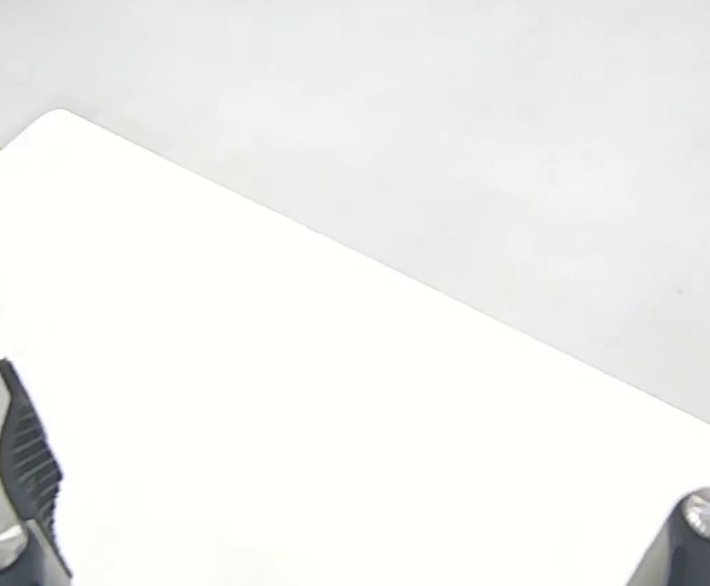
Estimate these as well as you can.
[request] Give me the range from the camera to point (169,2). Give it in metres. Roughly is fine.
[reply] It's about 2.3 m away.
[request] How far back from the lens is point (288,8) in metres? Roughly is fine.
[reply] I'd estimate 2.0 m.
[request] distance from camera to point (43,61) in metres? Roughly is fine.
[reply] Depth: 2.3 m.
